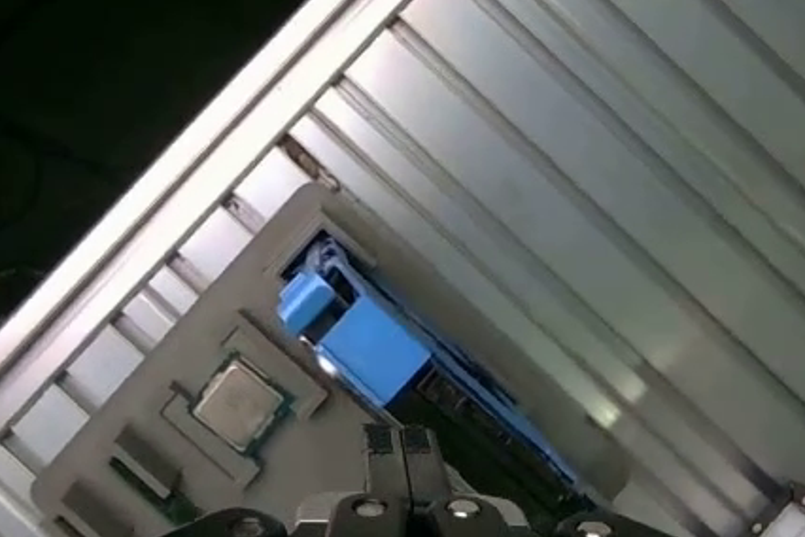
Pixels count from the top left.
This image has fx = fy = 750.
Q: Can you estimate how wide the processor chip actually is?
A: ~0.036 meters.
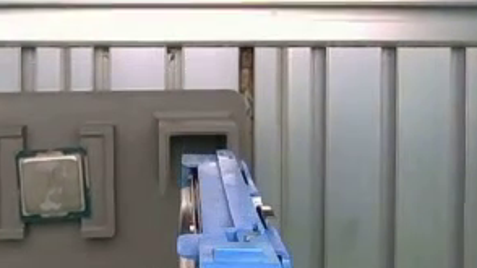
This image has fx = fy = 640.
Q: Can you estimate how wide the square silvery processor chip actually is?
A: ~0.035 meters.
